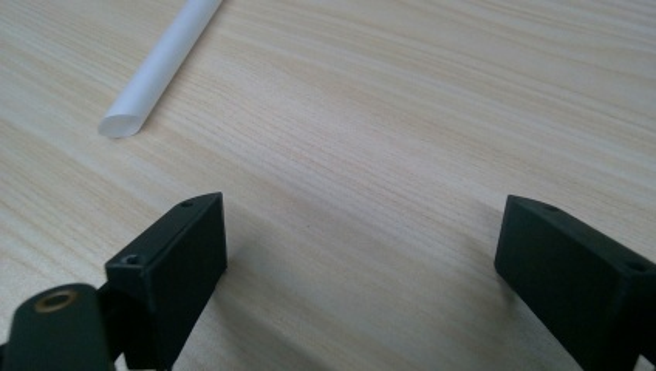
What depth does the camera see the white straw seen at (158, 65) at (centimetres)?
13.1cm
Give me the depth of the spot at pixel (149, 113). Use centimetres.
12.6cm
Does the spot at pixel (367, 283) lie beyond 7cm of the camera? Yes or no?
yes
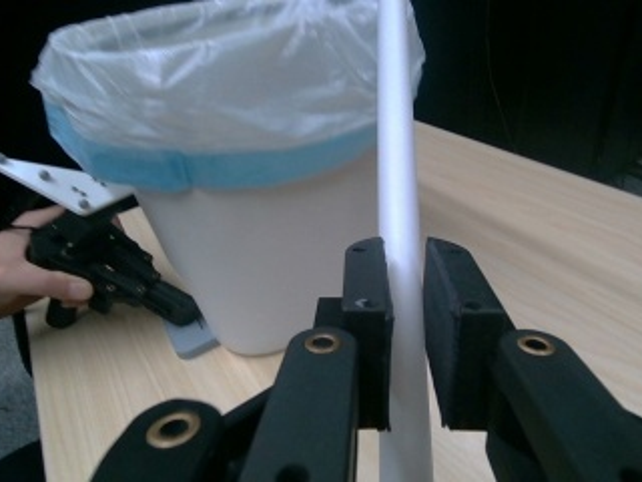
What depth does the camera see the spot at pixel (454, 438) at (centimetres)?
28.0cm
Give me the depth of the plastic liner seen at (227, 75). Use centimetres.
22.3cm
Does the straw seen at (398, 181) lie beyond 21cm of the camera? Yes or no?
no
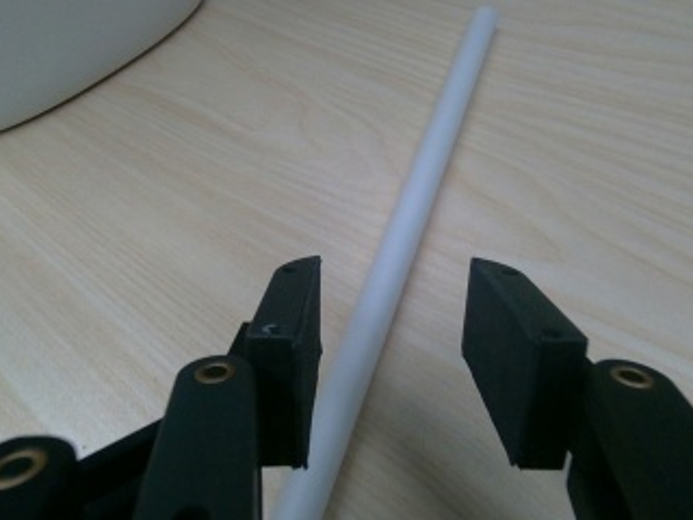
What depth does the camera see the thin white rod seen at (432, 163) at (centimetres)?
17.2cm
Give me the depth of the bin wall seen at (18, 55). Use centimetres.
18.9cm
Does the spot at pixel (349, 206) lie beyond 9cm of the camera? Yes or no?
yes
